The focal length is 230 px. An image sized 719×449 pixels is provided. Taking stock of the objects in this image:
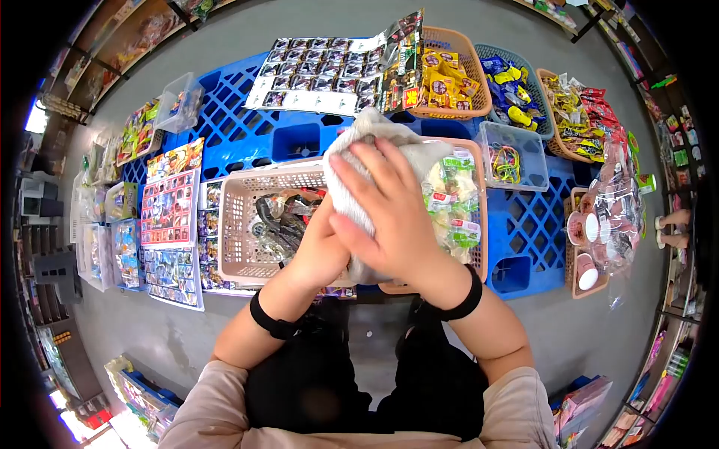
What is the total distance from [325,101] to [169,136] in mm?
617

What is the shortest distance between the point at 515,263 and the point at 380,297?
44.2 cm

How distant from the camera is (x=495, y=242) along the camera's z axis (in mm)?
515

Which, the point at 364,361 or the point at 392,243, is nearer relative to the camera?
the point at 392,243

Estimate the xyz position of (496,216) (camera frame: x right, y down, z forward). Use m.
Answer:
(0.344, -0.041, 0.511)

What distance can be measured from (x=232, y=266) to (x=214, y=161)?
1.102ft

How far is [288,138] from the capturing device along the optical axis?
0.581 meters

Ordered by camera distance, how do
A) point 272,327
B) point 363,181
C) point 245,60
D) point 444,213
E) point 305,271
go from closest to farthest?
point 363,181 → point 305,271 → point 272,327 → point 444,213 → point 245,60

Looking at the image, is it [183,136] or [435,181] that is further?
[183,136]

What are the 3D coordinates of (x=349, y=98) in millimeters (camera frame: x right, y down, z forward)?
(-32, -366, 553)

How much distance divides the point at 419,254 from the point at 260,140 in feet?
1.873

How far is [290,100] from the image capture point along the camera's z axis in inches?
22.03

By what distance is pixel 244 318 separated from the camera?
24.7 cm

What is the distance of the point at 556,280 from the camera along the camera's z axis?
0.510 metres

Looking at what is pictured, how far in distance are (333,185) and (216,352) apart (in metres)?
0.283

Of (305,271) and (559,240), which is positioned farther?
(559,240)

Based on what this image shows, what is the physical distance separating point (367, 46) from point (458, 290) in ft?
2.342

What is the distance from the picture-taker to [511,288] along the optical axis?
22.97 inches

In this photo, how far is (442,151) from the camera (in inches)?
8.94

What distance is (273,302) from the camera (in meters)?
0.238

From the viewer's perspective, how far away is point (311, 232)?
22.5 cm

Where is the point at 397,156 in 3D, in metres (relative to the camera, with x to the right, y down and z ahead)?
(0.035, -0.072, 0.209)

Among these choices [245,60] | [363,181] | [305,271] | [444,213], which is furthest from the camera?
[245,60]
